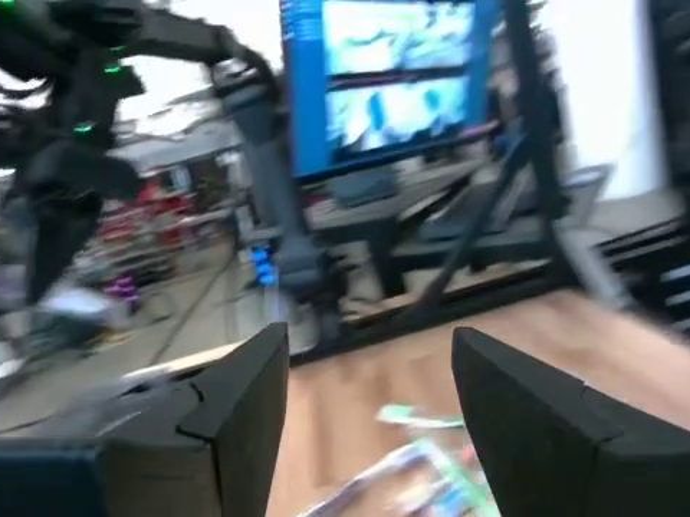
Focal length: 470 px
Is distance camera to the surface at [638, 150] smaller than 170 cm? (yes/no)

No

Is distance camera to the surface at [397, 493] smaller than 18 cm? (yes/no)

No

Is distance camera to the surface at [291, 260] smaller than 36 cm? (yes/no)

No

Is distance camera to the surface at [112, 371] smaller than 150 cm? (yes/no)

No

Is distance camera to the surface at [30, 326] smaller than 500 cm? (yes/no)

Yes

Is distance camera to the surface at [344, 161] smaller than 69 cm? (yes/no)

No

